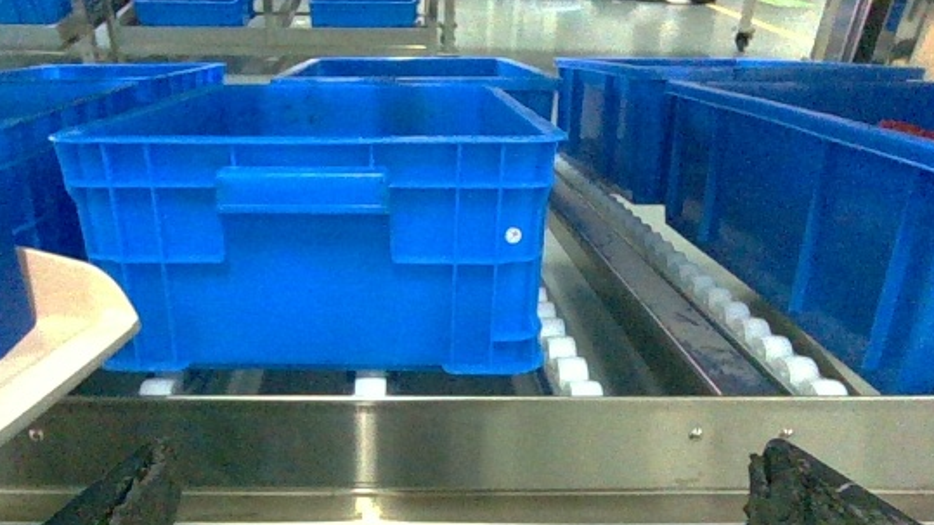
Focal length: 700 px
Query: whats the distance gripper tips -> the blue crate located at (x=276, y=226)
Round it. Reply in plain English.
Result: Measured from the fingertips, the blue crate located at (x=276, y=226) is 14 inches away.
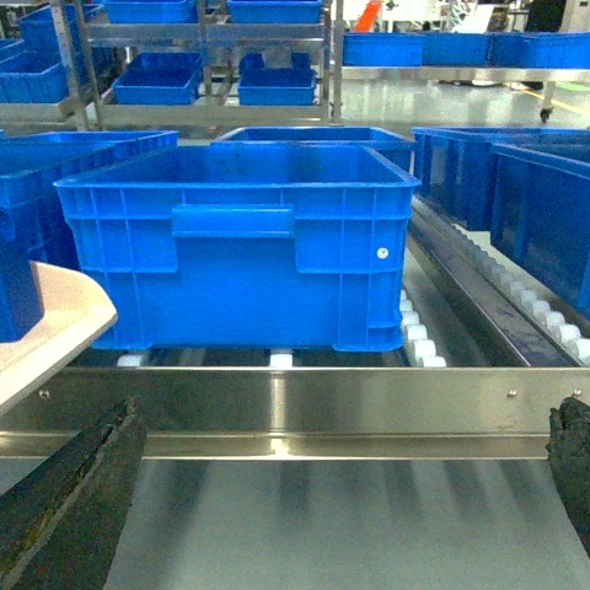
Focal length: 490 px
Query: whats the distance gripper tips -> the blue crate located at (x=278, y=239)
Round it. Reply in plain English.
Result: Measured from the fingertips, the blue crate located at (x=278, y=239) is 14 inches away.
